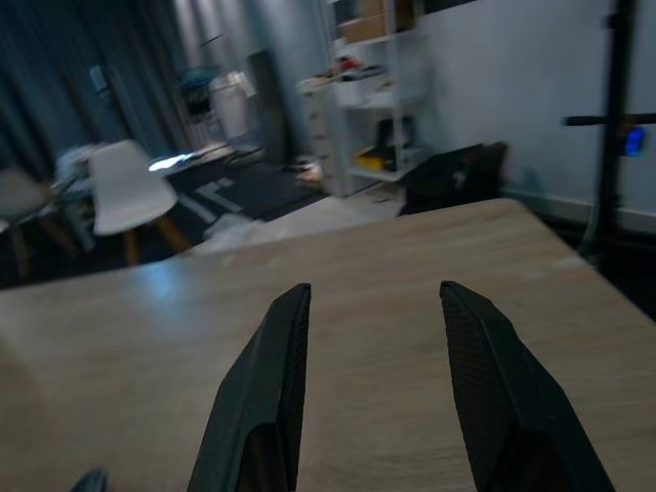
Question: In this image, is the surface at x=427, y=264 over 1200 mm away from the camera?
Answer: no

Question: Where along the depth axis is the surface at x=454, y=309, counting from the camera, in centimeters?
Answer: 9.8 cm

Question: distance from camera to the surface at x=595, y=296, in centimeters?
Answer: 38.1 cm

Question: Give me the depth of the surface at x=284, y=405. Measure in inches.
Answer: 2.7 in

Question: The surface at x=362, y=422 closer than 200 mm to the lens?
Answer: no

